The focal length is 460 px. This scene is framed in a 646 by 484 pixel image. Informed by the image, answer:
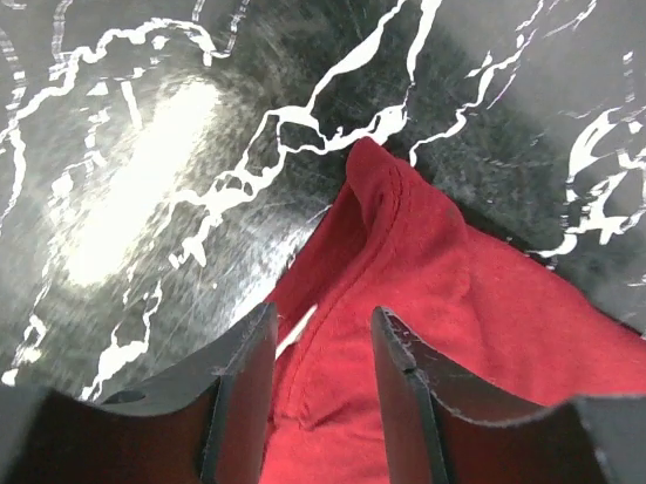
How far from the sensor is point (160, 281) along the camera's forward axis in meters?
0.204

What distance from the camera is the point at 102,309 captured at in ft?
0.682

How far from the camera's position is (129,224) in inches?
7.62

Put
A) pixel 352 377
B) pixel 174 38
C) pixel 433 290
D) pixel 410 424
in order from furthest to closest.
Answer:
pixel 352 377, pixel 433 290, pixel 174 38, pixel 410 424

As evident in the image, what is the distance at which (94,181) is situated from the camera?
186mm

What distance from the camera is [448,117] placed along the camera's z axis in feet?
0.607

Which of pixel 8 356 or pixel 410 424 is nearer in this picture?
pixel 410 424

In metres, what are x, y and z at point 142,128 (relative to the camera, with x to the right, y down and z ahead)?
(-0.070, -0.044, 0.180)

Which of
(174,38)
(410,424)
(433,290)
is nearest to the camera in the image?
(410,424)

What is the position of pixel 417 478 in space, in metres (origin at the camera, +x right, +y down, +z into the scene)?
(0.015, 0.039, 0.072)

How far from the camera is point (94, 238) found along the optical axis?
0.195m

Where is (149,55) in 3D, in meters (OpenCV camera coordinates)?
(-0.064, -0.069, 0.171)

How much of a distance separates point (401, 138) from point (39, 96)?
14.0cm

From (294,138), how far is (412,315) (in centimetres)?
8.8

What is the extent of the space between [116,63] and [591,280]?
0.746 feet

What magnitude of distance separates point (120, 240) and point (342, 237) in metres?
0.095

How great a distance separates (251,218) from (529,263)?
0.123 metres

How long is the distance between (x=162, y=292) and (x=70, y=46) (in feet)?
0.338

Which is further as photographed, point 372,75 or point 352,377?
point 352,377

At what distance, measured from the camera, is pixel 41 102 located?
0.175 m

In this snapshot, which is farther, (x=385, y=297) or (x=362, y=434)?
(x=362, y=434)

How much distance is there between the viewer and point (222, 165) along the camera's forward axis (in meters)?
0.187

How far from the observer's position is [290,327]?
0.206 meters
